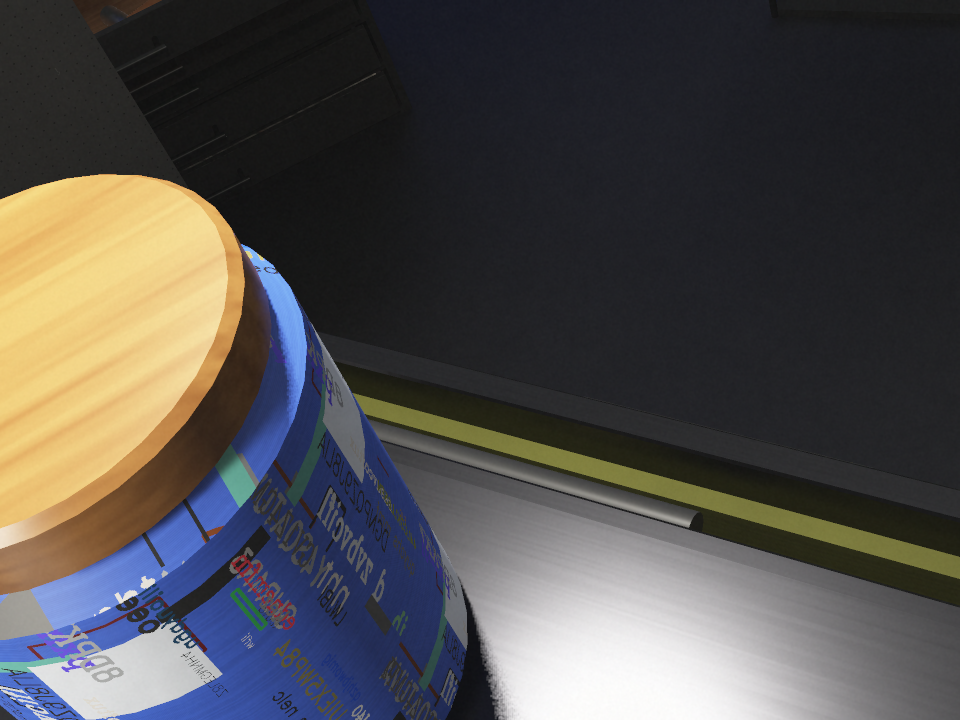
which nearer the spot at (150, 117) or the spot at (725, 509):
the spot at (725, 509)
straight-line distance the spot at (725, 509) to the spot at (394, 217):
169 centimeters
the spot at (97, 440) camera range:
22 centimeters
